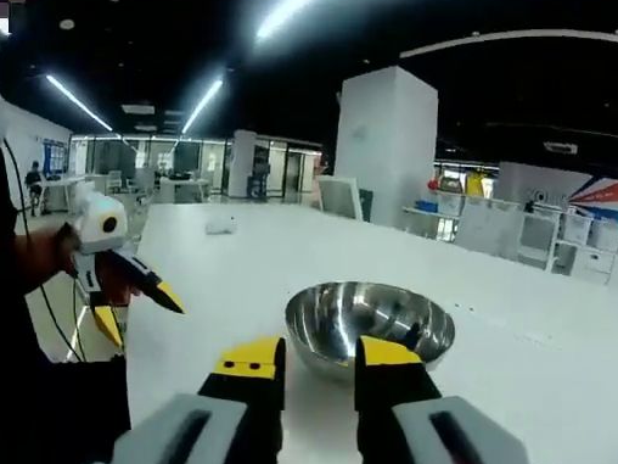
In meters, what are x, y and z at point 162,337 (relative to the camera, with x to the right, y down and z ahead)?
(-0.218, 0.159, 0.313)

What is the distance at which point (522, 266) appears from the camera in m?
0.736

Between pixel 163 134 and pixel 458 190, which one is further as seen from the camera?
pixel 163 134

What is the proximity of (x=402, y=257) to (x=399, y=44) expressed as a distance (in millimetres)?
2924

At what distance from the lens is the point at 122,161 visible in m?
5.438

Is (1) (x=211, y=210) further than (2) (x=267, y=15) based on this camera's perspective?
No

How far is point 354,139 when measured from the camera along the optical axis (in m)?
3.376

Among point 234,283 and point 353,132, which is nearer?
point 234,283

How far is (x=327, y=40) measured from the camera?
8.337ft

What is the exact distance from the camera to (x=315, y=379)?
11.12 inches

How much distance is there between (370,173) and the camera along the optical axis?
3186 millimetres

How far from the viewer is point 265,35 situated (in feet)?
7.678

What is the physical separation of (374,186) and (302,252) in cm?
257.0

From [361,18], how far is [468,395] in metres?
3.062

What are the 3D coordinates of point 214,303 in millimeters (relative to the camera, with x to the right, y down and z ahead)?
(-176, 135, 444)

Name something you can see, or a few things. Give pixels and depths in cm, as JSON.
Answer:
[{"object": "stainless steel bowl", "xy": [370, 325], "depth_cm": 32.4}]

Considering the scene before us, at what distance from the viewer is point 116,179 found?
5.353m

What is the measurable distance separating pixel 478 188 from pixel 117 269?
9.068ft
